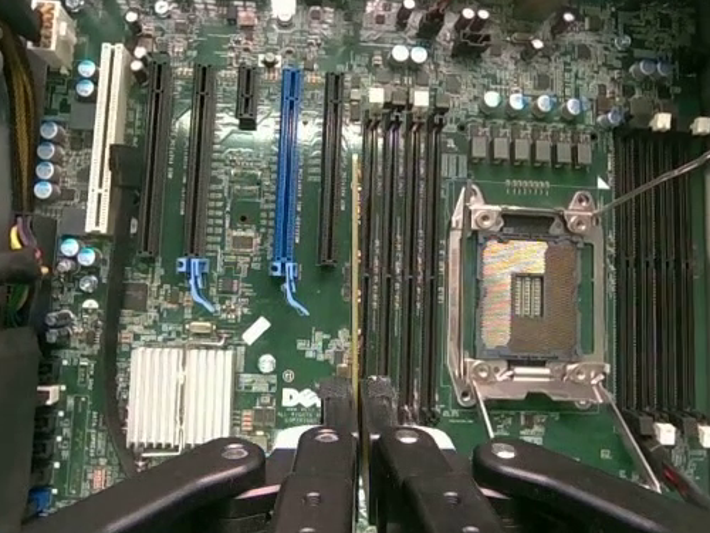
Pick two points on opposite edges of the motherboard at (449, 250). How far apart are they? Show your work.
True size ≈ 30.1 cm
Endpoints: (58, 250), (699, 250)
Size in the image = 699 - 58 = 641 px
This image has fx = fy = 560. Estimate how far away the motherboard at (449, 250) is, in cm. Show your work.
Distance = focal length * true size / size in the image = 560 * 30.1 / 641 = 26.3 cm
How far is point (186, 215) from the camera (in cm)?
25.5
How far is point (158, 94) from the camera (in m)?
0.256
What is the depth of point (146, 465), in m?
0.243
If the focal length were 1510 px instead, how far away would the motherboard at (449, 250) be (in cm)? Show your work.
Distance = focal length * true size / size in the image = 1510 * 30.1 / 641 = 70.9 cm
